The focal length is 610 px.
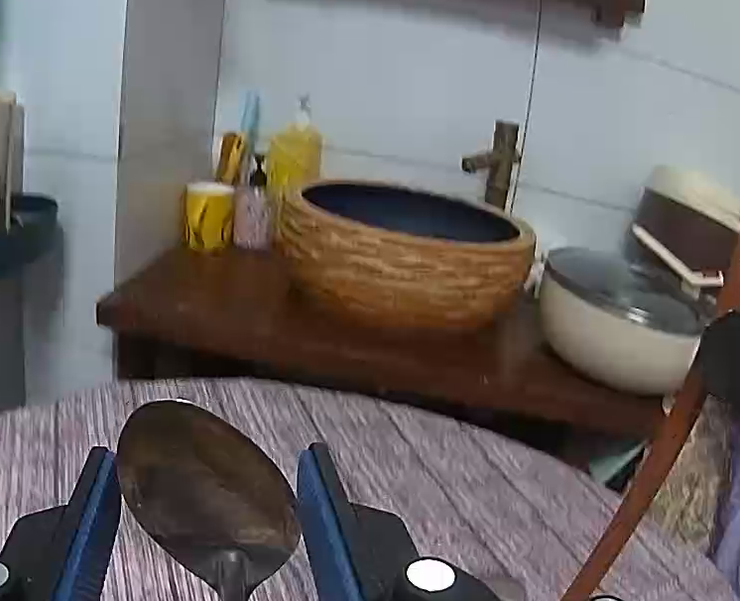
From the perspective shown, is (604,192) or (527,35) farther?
(604,192)

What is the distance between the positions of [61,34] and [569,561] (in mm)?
842

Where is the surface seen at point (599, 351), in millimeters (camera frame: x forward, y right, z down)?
(737, 297, 62)

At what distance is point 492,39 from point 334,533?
3.560ft

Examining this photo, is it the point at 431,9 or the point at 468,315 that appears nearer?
the point at 468,315

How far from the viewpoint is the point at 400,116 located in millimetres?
1083

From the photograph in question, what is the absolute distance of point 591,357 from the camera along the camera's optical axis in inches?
29.55

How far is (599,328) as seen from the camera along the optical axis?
0.73 metres

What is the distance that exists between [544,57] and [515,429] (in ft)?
2.18

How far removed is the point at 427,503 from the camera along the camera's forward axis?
499mm

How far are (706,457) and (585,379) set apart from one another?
219 mm

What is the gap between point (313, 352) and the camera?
73.5 centimetres

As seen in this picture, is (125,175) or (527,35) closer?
(125,175)

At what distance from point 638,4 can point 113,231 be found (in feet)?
3.22

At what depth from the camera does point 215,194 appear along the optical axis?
0.99 meters

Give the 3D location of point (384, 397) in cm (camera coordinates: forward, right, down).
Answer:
(75.4, 2.0, 11.9)

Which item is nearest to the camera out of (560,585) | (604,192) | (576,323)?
(560,585)

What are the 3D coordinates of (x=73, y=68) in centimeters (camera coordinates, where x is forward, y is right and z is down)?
(70.1, -38.0, -31.7)

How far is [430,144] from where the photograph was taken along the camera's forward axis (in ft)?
3.60

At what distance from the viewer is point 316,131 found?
1.06 metres

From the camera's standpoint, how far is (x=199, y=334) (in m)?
0.74

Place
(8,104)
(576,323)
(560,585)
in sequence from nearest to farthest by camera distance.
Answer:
1. (560,585)
2. (8,104)
3. (576,323)

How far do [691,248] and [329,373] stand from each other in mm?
608
